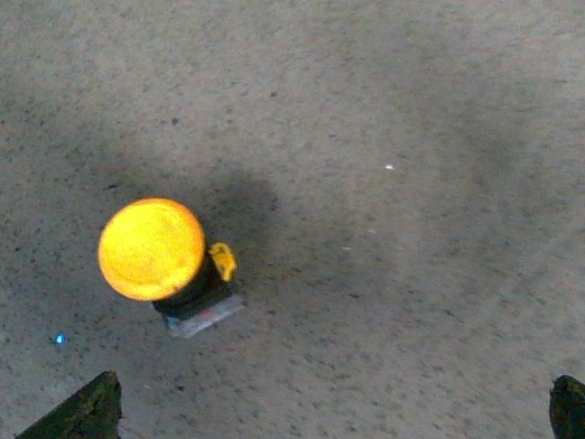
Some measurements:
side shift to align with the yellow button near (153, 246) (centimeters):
left by 5.8
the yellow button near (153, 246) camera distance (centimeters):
18.3
